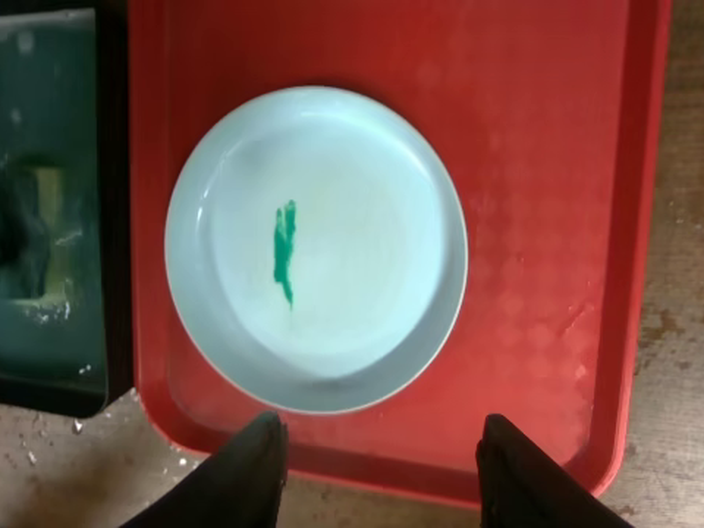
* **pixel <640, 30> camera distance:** 227 mm.
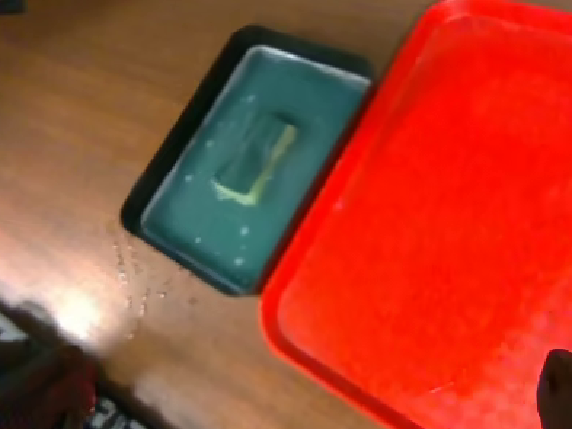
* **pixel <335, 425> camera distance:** 408 mm.
